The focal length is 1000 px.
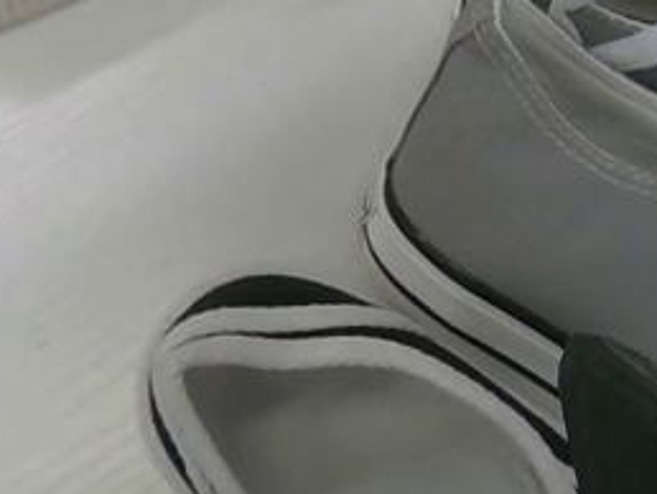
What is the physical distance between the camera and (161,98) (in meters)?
0.322

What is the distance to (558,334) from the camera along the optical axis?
24.5cm

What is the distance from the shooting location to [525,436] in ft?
0.719

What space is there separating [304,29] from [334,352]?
0.460 feet

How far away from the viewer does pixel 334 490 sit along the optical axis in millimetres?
290

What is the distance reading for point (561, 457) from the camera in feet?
0.726

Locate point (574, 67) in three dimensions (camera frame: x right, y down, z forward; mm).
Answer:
(61, -45, 251)

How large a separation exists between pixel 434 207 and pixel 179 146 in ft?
0.327

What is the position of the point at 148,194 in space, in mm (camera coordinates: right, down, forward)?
(-57, -17, 314)

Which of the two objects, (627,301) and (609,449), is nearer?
(609,449)

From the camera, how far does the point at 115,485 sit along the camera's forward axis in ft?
0.958

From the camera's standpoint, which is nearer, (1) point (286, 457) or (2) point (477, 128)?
(2) point (477, 128)

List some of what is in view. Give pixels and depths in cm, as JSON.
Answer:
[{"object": "black-and-white shoe", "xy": [339, 482], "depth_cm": 29.1}]

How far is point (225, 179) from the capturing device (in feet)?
1.032

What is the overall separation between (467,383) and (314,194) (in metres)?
0.104

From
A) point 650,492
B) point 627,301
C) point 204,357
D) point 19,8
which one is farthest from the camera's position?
point 19,8

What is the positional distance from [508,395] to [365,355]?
3.5cm

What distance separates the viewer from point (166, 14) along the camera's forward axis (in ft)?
1.081
